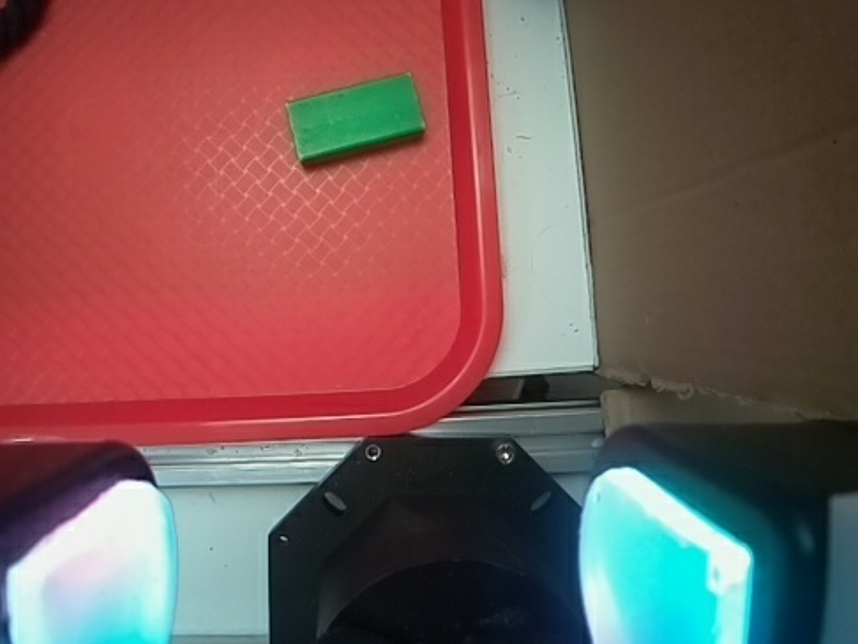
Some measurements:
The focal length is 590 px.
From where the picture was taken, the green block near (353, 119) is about 28 centimeters away.
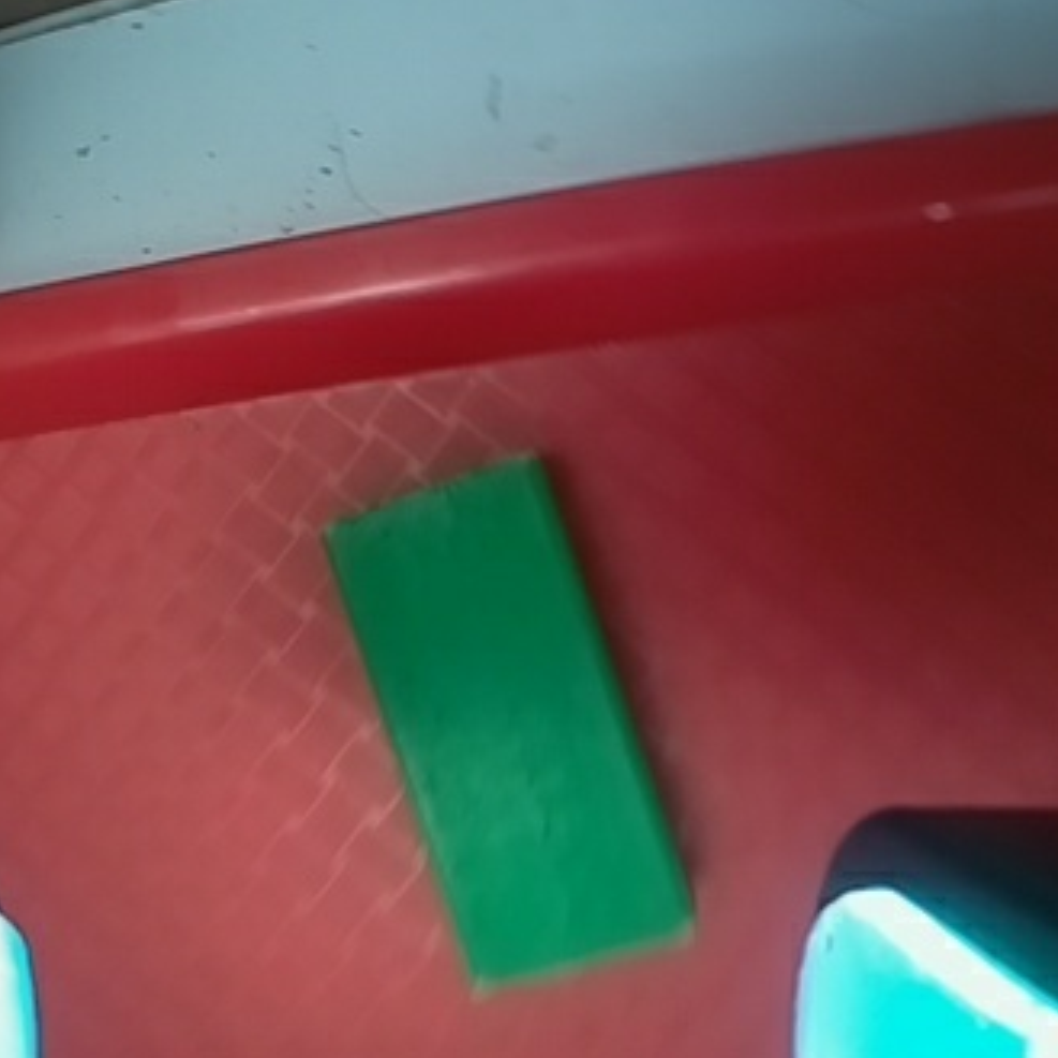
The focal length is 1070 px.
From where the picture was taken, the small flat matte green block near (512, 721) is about 14 centimeters away.
